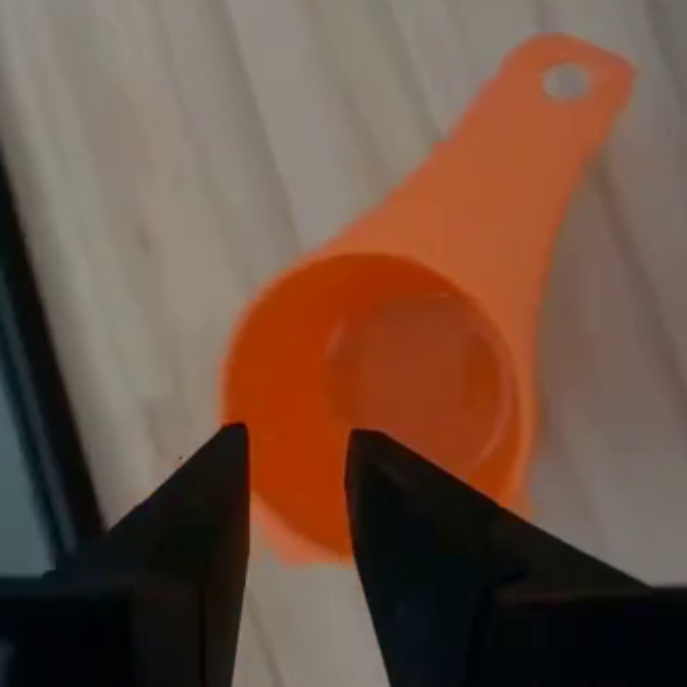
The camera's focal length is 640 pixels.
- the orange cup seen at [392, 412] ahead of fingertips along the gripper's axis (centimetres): 9.7
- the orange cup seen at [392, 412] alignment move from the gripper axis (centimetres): 3.7 to the right, 3.8 down
